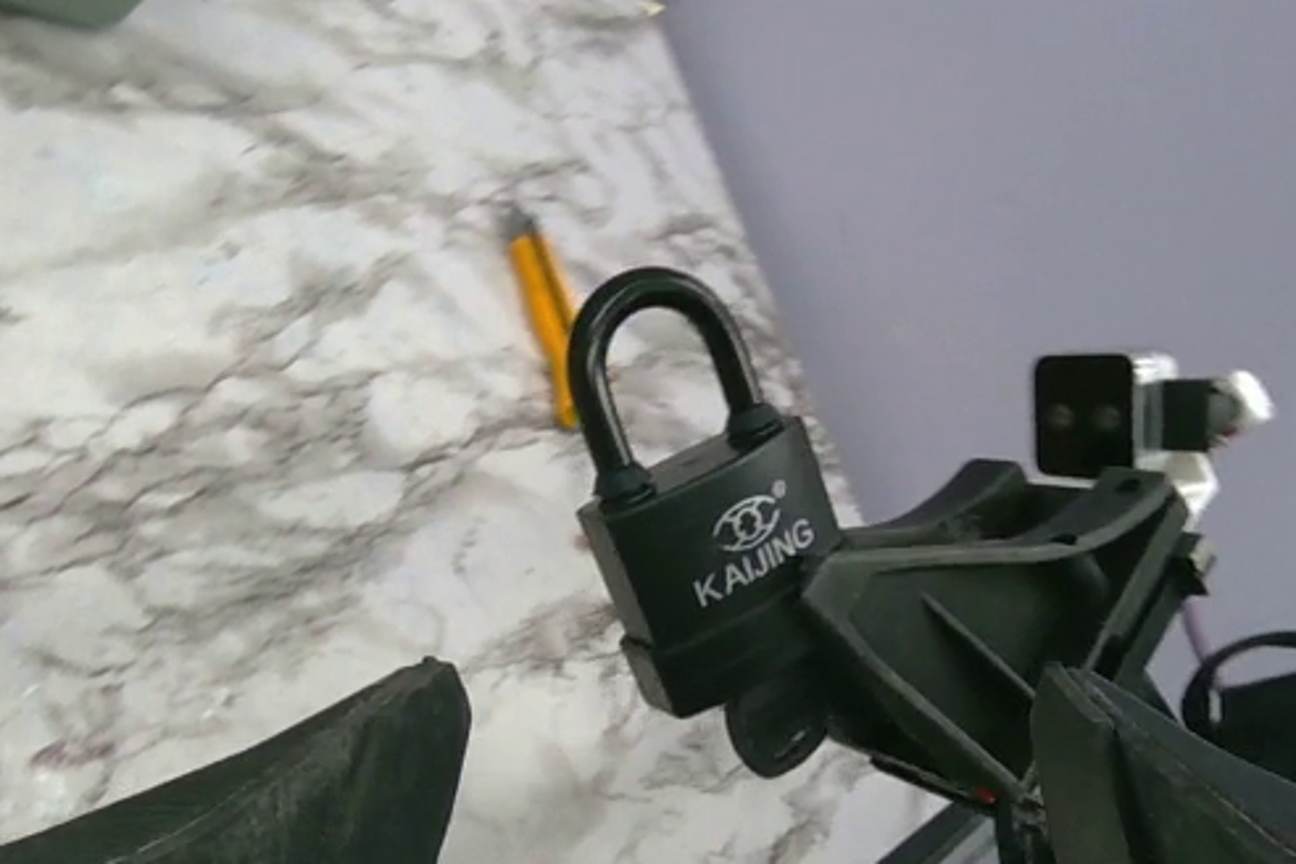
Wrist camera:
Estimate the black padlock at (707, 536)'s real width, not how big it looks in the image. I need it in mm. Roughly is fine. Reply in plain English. A grasp on the black padlock at (707, 536) requires a jaw opening of about 53 millimeters.
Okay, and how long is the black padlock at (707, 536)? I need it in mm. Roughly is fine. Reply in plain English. The real-world length of the black padlock at (707, 536) comes to approximately 89 millimeters.
